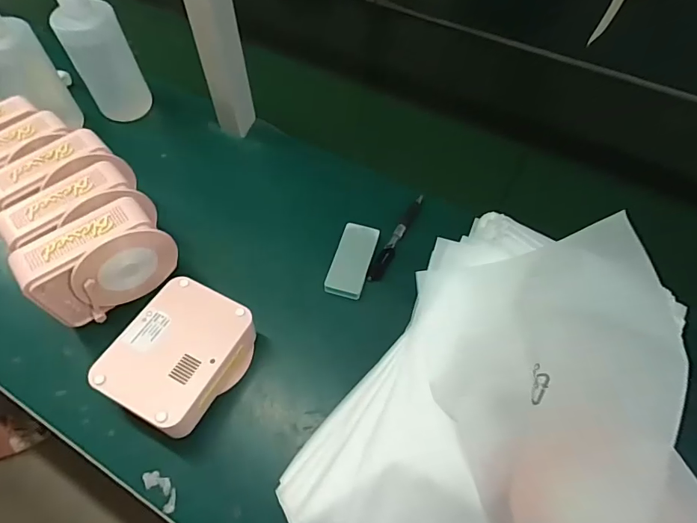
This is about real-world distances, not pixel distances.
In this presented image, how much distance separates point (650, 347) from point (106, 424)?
0.460 meters

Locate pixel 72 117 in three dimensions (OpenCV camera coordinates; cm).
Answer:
(-38.8, -20.2, 61.0)

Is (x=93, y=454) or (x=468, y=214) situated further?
(x=468, y=214)

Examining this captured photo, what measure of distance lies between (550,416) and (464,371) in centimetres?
7.4

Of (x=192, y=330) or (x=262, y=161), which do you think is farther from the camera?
(x=262, y=161)

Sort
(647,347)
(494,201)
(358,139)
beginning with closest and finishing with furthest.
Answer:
(647,347) < (494,201) < (358,139)

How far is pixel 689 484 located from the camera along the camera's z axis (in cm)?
29.1

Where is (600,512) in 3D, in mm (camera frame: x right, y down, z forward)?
(176, 176, 303)

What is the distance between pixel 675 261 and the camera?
1.398 feet

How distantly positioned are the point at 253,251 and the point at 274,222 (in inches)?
2.07

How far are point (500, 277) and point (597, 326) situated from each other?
0.322 feet

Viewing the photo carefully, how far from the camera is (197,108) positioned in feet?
2.157

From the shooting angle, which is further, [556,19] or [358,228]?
[556,19]

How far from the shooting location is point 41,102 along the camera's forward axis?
1.879ft

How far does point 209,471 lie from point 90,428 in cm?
12.2

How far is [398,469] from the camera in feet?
1.142

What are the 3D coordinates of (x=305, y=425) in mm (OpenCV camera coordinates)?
(-41, 157, 416)

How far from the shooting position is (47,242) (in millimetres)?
406

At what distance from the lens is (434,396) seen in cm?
37.6

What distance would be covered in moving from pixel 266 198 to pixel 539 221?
45.1cm

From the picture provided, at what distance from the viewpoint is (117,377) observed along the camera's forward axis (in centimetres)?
37.9

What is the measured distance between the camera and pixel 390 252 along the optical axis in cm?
50.7

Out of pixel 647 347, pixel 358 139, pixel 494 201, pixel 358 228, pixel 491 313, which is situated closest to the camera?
pixel 647 347
